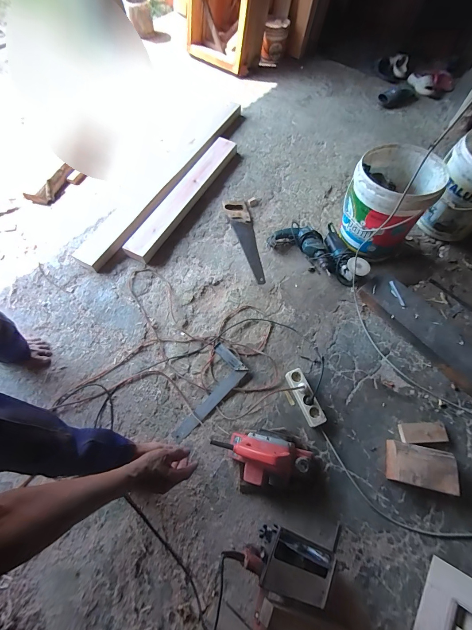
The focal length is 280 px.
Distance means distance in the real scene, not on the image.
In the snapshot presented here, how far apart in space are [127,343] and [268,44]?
216.7cm

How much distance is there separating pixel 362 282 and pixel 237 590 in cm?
112.7

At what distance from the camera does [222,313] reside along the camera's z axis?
1.19 meters

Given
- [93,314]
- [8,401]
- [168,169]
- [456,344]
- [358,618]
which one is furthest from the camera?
[168,169]

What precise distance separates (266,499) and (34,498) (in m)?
0.71

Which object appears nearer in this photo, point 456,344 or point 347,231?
point 456,344

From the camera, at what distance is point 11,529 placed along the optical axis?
333 mm

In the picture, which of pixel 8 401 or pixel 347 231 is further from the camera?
pixel 347 231

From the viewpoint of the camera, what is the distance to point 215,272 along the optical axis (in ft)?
4.19

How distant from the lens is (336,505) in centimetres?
87.8

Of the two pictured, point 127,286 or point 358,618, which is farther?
point 127,286

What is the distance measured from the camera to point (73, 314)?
1189mm

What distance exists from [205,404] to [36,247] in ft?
3.59

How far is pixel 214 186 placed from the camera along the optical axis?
58.00 inches

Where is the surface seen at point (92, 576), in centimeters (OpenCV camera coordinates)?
(-41.1, 74.9, 80.9)

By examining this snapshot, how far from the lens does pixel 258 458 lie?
0.81 metres

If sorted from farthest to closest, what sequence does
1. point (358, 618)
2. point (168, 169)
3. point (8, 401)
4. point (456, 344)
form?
point (168, 169)
point (456, 344)
point (358, 618)
point (8, 401)

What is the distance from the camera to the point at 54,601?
78.5 cm

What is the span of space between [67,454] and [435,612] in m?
1.03

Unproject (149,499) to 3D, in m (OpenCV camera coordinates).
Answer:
(-0.272, 0.583, 0.892)

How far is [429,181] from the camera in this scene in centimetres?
109.7

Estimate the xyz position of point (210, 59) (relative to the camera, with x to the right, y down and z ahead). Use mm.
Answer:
(-179, -1799, 1992)

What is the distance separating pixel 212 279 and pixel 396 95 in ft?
5.69
